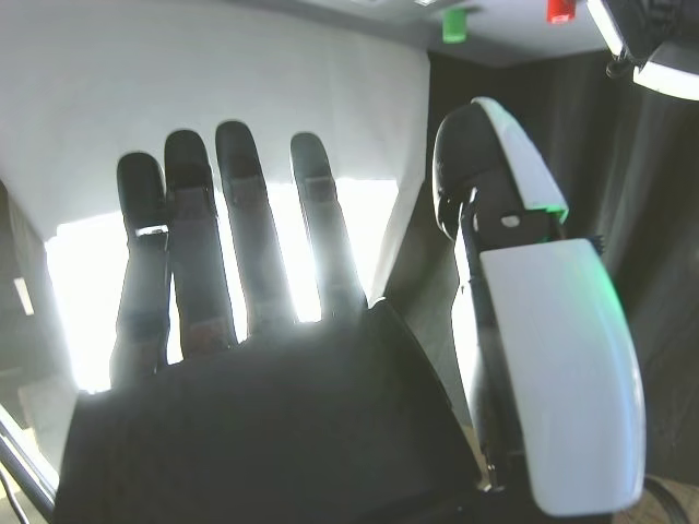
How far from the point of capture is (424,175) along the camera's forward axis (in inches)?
31.43

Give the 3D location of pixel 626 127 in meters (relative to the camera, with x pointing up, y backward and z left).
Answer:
(0.331, -0.714, -0.592)

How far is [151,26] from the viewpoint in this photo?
428 mm

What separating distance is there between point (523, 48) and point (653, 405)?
88.1 cm

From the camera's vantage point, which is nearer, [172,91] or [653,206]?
[172,91]

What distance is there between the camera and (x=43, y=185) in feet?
1.347

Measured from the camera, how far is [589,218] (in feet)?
2.640

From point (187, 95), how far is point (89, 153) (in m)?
0.154

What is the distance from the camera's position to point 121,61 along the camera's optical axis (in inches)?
16.62

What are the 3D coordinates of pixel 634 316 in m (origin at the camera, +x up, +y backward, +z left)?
(-0.083, -0.796, -0.671)

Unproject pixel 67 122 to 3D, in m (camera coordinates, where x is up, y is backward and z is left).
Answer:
(0.195, -0.408, 0.350)

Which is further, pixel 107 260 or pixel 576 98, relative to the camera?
pixel 576 98

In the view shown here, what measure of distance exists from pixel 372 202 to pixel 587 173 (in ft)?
1.671

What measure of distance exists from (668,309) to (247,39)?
1.004 metres

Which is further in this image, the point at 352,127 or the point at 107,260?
the point at 352,127

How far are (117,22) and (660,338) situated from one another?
1163 millimetres

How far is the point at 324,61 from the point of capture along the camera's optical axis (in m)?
0.600

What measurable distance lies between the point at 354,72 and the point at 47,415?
36.44 inches

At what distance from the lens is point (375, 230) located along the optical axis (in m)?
0.771

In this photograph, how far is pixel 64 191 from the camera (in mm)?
428

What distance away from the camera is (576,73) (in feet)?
2.447
